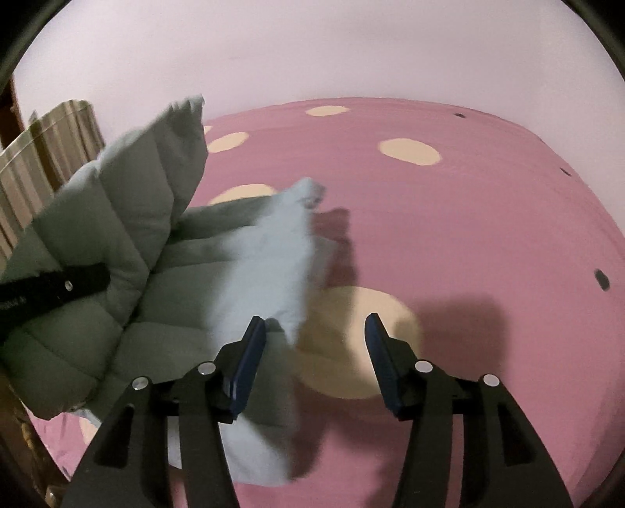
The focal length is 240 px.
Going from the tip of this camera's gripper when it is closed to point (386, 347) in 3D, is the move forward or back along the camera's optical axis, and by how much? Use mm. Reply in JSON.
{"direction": "back", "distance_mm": 39}

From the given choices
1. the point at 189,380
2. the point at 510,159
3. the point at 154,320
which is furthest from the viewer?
the point at 510,159

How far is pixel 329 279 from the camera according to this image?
0.684 ft

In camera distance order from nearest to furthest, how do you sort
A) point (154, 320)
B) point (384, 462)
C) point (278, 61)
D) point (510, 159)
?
point (384, 462) → point (154, 320) → point (510, 159) → point (278, 61)

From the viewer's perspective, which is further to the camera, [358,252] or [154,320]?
[358,252]

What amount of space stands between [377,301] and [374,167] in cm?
21.1

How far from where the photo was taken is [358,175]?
30.6 centimetres

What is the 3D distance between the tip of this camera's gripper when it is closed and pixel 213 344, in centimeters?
8.0

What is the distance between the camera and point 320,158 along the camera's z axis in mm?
348

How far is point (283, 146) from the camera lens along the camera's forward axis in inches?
15.65

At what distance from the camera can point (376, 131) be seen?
396 millimetres

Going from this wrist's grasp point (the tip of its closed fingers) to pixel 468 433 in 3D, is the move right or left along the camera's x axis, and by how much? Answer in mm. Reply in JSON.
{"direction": "right", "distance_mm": 49}

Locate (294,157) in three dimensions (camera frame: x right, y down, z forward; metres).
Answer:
(-0.036, -0.166, 0.363)

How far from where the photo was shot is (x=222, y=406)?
6.3cm

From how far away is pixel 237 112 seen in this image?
23.30 inches

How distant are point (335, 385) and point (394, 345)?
81 millimetres

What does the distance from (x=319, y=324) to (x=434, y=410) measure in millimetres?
130

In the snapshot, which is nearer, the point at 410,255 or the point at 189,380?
the point at 189,380

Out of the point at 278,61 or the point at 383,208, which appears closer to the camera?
the point at 383,208

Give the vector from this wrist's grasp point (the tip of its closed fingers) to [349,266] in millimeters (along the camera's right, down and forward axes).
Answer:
(28, -32, 86)

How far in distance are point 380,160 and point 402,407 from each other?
0.335 m

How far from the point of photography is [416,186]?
0.912ft

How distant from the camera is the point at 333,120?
457mm

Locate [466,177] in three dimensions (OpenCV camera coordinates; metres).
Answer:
(0.211, -0.119, 0.283)

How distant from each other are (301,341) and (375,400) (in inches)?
2.71

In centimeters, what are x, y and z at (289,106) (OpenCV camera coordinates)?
(-7.5, -42.3, 56.3)

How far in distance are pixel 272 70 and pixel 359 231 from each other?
55.9 centimetres
